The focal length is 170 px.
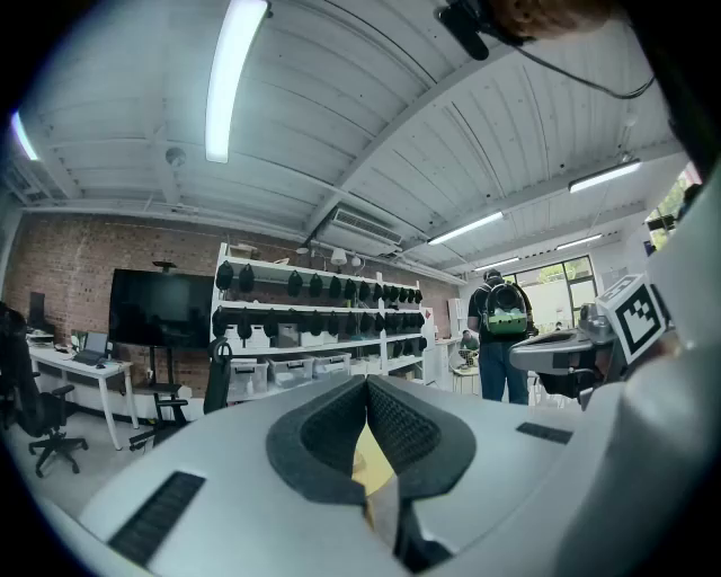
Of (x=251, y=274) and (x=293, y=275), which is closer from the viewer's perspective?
(x=251, y=274)

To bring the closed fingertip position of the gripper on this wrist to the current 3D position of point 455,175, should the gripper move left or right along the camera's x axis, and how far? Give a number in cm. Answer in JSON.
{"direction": "right", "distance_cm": 109.4}

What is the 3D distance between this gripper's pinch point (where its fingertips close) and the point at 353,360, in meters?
2.307

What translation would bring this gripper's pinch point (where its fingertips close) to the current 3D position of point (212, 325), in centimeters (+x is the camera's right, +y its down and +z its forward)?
(-128.6, 23.9, 103.8)

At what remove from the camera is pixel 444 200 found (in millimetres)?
2132

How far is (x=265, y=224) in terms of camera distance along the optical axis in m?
2.100

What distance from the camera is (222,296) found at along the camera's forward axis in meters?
1.573

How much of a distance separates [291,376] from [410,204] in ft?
8.633

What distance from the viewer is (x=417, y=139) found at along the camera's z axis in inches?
50.32

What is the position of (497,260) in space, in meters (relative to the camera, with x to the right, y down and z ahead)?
(3.630, -0.808, 3.937)

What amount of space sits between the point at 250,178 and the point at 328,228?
3.873ft

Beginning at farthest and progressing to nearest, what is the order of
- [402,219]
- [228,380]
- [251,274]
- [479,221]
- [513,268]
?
[513,268]
[402,219]
[479,221]
[251,274]
[228,380]

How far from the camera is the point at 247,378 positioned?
4.050 ft

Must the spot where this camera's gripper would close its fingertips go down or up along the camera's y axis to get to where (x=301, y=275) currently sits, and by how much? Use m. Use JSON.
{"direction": "up", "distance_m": 0.223}

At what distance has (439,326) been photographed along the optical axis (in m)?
4.444

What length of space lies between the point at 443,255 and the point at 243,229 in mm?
4234

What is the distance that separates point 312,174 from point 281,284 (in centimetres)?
146.3

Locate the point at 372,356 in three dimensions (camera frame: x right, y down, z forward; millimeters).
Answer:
(113, 908, 2246)

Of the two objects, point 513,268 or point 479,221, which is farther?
point 513,268

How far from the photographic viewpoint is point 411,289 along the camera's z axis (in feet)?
9.303

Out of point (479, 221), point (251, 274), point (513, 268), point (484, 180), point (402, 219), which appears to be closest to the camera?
point (251, 274)

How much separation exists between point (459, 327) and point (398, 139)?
16.034ft

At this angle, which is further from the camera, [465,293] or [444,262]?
[465,293]

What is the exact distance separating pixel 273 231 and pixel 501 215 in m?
3.160

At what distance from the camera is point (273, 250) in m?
2.249

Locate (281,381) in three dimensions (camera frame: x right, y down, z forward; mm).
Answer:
(-809, 890, 1458)

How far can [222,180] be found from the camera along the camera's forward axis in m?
1.503
